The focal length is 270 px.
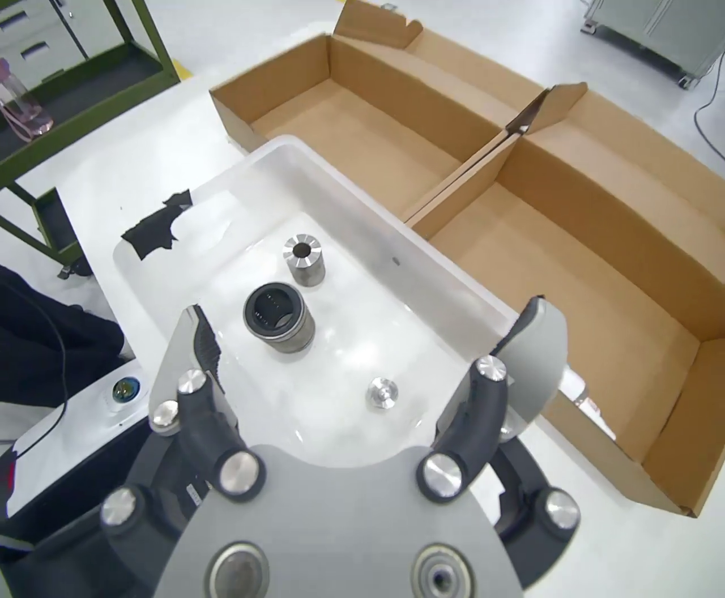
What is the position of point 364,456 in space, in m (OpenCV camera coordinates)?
(0.008, 0.156, 0.249)

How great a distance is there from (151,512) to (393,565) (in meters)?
0.060

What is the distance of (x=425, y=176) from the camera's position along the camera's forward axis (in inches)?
14.18

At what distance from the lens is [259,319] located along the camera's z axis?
239 mm

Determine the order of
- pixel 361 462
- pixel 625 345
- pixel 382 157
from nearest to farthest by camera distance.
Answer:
pixel 361 462, pixel 625 345, pixel 382 157

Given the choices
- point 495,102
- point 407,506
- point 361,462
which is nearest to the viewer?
point 407,506

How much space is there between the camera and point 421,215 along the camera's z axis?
259 millimetres

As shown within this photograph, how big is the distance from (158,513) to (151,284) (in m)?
0.230

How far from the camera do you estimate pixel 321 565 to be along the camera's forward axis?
45mm

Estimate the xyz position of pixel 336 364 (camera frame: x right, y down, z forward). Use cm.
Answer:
(-2.0, 7.7, 27.8)

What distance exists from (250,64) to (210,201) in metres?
0.392

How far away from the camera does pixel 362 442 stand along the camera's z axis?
25.3 cm

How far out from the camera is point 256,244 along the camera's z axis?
0.327 meters

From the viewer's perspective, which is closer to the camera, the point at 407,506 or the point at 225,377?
the point at 407,506

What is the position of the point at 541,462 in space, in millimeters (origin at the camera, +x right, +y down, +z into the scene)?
(174, 162, 239)

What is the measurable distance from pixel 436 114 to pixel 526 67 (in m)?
1.780

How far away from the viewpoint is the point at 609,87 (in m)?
1.393

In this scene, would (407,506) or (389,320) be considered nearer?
(407,506)

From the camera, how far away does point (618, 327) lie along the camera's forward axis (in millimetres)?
277

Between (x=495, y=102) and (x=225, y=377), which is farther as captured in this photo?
(x=495, y=102)

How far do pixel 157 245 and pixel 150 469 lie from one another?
8.93 inches

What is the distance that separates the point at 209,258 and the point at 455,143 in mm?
344

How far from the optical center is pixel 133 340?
28.6 centimetres
